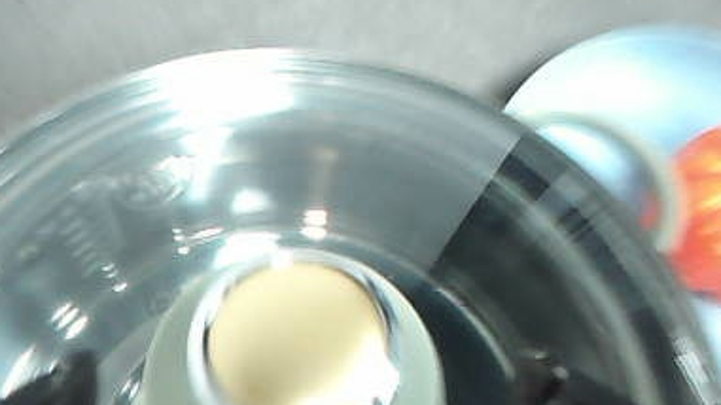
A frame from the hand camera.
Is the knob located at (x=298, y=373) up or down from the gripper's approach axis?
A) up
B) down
B
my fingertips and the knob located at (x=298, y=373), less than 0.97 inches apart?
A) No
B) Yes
A
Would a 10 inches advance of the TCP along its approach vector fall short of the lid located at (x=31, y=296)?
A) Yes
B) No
B
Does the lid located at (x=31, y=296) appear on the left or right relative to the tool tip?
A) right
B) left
B
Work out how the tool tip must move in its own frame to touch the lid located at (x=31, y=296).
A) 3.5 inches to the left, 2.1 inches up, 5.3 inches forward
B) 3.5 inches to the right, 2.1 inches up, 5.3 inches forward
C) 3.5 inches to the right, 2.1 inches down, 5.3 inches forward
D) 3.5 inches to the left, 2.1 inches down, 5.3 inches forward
D
